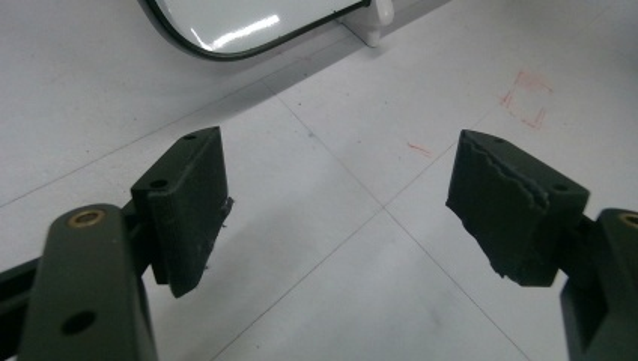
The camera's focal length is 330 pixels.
> For this image, is point x=244, y=167 less than 30cm away from the camera?
A) No
B) Yes
B) Yes
> How far away from the viewer does point x=249, y=97 sit?
A) 7cm
B) 11cm
C) 17cm
D) 27cm
C) 17cm
> Camera-wise, point x=95, y=124 or point x=414, y=106, which is closer?
A) point x=414, y=106
B) point x=95, y=124
B) point x=95, y=124
> Which has the larger distance to the camera, point x=294, y=170 or point x=569, y=143?
A) point x=294, y=170
B) point x=569, y=143
B) point x=569, y=143
